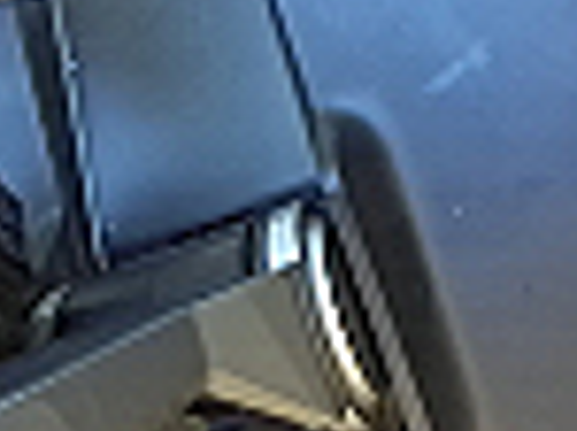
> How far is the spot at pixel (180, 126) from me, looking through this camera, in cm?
49.1 centimetres.
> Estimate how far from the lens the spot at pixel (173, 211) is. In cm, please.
48.8 centimetres.
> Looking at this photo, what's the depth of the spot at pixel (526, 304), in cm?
36.9 centimetres.
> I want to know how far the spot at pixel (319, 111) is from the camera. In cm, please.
41.8 centimetres.
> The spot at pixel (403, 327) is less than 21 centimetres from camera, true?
No.
